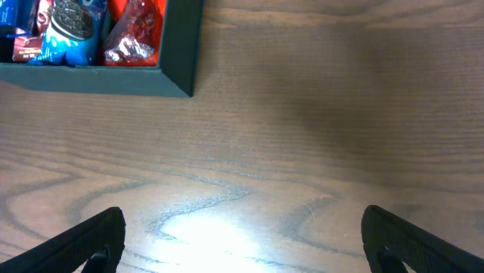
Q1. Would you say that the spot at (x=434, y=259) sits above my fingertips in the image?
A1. No.

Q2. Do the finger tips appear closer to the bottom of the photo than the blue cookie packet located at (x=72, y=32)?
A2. Yes.

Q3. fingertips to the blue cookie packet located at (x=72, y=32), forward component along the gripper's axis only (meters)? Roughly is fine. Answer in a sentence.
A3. To be level with the blue cookie packet located at (x=72, y=32), the gripper must still advance 0.16 m.

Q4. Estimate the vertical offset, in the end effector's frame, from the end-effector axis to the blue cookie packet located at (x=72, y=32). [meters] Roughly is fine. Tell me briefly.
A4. You'd move 0.06 m up.

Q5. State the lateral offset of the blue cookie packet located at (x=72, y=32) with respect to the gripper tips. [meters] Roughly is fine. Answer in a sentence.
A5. The TCP must translate sideways to align with the blue cookie packet located at (x=72, y=32), by 0.15 m to the left.

